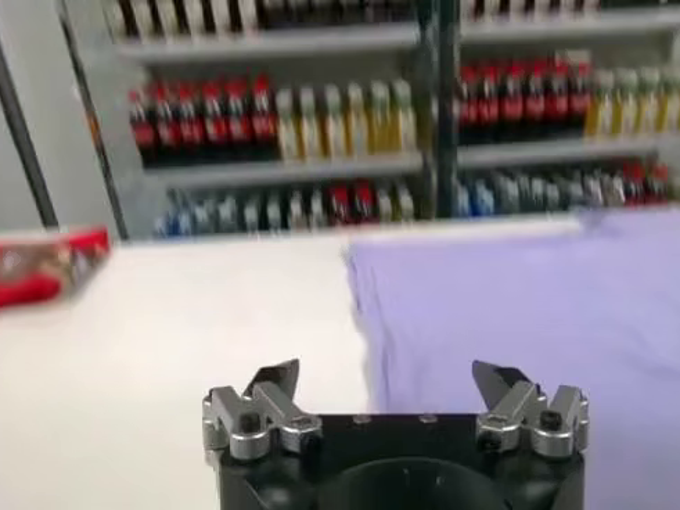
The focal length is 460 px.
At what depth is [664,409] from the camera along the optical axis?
0.302 metres

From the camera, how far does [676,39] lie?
1.339m

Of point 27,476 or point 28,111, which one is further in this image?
point 28,111

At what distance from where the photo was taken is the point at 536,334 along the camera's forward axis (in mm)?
380

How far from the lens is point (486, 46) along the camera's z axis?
1.336 metres

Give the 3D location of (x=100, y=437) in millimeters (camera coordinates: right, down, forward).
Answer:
(-165, 126, 318)

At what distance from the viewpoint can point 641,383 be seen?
1.062ft

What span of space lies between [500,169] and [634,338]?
1.186m

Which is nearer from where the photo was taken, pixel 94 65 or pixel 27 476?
pixel 27 476

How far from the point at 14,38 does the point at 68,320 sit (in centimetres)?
192.6

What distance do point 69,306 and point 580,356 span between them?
47.5 cm

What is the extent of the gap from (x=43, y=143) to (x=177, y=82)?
1057 mm

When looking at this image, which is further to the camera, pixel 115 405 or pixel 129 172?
pixel 129 172

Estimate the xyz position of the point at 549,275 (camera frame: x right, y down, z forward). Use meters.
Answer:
(0.215, 0.021, 0.458)

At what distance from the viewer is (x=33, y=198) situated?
82.13 inches

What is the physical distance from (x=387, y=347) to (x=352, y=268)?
0.446ft

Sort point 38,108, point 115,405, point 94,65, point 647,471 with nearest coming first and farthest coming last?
point 647,471, point 115,405, point 94,65, point 38,108

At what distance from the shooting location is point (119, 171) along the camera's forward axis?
1390mm

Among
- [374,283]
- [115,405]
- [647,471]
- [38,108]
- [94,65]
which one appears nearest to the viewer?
[647,471]

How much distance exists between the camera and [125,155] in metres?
1.394

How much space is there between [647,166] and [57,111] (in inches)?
89.24

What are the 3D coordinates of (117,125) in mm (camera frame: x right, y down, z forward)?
(-649, -377, 1356)

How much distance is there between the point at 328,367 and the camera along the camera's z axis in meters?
0.362
